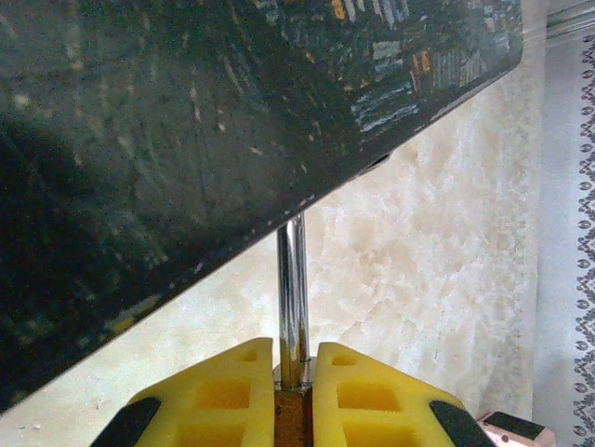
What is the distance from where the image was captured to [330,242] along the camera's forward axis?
7.64 inches

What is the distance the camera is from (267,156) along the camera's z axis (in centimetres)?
5.2

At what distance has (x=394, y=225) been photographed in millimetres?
240

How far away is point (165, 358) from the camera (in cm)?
13.0

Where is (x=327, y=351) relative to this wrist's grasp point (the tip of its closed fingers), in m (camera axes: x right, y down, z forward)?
(0.008, -0.006, -0.010)

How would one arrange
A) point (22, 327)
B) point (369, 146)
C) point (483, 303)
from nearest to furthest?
1. point (22, 327)
2. point (369, 146)
3. point (483, 303)

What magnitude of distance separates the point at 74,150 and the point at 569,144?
2.364 ft

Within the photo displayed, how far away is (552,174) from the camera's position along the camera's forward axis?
584 mm

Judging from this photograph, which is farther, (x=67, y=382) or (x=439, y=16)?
(x=67, y=382)

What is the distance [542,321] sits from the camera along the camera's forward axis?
56.5 centimetres

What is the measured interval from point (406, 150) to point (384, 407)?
0.210 metres

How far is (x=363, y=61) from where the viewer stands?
65mm

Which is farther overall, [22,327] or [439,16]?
[439,16]

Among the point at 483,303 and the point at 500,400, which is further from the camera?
the point at 500,400

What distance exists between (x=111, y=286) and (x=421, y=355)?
27.1cm

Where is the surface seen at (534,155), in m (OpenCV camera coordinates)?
(0.337, -0.098, 0.502)

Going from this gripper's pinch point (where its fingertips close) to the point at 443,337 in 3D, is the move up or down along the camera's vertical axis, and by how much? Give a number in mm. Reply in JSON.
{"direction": "down", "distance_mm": 56}

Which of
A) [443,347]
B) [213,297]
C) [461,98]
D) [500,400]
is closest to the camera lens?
[461,98]

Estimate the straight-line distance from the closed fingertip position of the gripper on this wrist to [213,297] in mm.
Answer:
59

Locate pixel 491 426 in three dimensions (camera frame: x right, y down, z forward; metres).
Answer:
(0.185, 0.185, 0.335)

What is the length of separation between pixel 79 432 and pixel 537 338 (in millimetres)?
650

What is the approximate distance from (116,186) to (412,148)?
0.246 m

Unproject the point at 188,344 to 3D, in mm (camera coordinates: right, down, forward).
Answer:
(-39, 44, 136)

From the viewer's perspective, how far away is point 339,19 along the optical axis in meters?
0.061

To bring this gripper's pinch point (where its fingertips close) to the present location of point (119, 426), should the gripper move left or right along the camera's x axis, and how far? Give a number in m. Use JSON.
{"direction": "left", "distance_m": 0.027}

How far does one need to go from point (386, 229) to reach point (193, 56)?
0.667ft

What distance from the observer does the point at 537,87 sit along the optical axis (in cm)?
51.8
